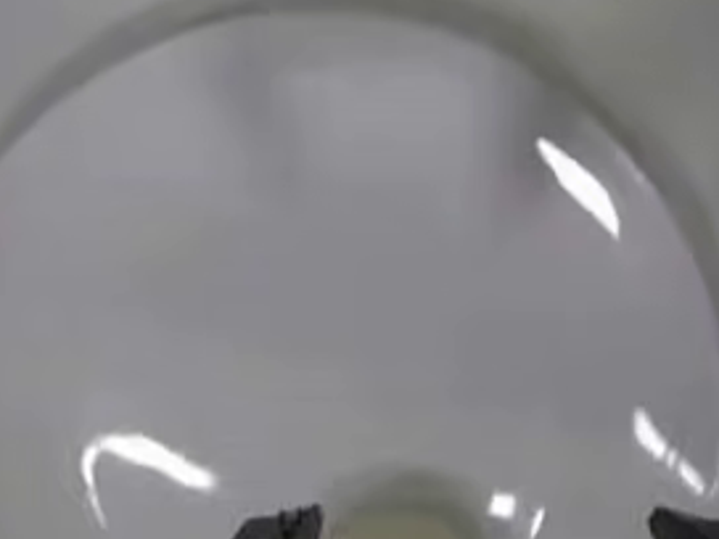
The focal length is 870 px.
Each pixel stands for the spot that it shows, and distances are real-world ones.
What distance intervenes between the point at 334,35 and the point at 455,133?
0.195 feet

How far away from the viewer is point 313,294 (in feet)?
1.171

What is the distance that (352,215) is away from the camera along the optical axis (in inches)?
14.01

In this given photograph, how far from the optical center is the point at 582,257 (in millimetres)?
351

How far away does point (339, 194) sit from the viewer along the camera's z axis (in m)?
0.355

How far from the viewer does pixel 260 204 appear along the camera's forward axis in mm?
355

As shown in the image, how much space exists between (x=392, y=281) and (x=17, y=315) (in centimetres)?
14.5

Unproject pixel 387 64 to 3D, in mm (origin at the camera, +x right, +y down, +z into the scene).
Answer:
(12, -78, 339)

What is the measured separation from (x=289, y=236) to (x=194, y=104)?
0.203ft

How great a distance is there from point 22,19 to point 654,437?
308mm

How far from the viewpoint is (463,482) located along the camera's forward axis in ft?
1.171

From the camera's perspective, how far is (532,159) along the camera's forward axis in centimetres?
34.4

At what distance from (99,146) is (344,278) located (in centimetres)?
10.6

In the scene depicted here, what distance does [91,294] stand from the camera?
1.151 ft

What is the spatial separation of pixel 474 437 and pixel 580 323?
0.065 m

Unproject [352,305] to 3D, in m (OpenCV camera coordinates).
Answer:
(-0.002, 0.015, 0.357)

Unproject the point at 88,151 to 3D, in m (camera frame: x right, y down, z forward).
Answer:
(-0.100, -0.043, 0.339)

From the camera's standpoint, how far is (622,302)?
349mm
